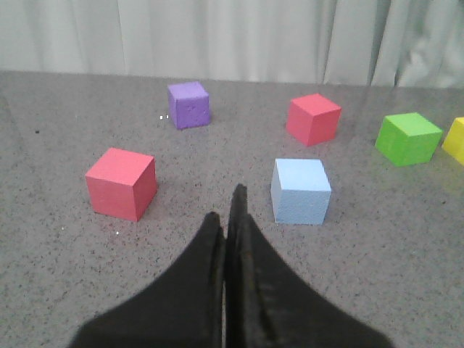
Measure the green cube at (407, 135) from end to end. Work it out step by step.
Actual size ≈ 9.0 cm
Opposite edges: (393, 164), (419, 115)
Size in the image = √((419 - 393)² + (164 - 115)²) = 55 px
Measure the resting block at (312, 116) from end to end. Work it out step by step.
Actual size ≈ 9.3 cm
Opposite edges: (306, 145), (318, 94)
Size in the image = √((318 - 306)² + (145 - 94)²) = 52 px
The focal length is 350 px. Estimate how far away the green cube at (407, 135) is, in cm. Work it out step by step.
Distance = focal length · actual size / size in the image = 350 · 9.0 / 55 = 57.3 cm
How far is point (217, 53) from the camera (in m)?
0.77
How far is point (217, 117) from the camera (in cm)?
66.4
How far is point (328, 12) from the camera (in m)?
0.72
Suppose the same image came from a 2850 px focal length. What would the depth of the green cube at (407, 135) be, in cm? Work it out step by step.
Distance = focal length · actual size / size in the image = 2850 · 9.0 / 55 = 466.4 cm
